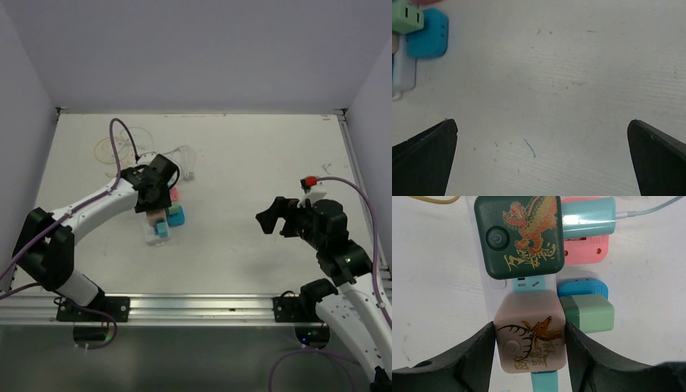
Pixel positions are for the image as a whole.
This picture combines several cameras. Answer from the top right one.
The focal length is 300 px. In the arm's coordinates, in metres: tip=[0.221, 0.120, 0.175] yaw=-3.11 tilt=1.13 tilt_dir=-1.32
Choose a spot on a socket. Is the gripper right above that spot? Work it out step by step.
Socket: at (409, 73)
Where the gripper would land: (613, 140)
Offset right in the picture ≈ -0.271 m
Offset up in the picture ≈ 0.095 m
Picture right, in the arm's axes = (cos(yaw), sin(yaw)) = (cos(-3.11), sin(-3.11)) = (-1.000, -0.032)
Picture up, in the arm's axes = (-sin(yaw), cos(yaw)) = (0.032, -1.000)
Move = offset right × picture right + offset up × picture up = -0.271 × (-1.000, -0.032) + 0.095 × (0.032, -1.000) = (0.274, -0.086) m
New position = tip + move = (0.221, 0.120) + (0.274, -0.086) = (0.495, 0.034) m
Distance to move = √(0.274² + (-0.086)²) = 0.287 m
Lined up (within 0.02 m)? 0.287 ≥ 0.02, so no
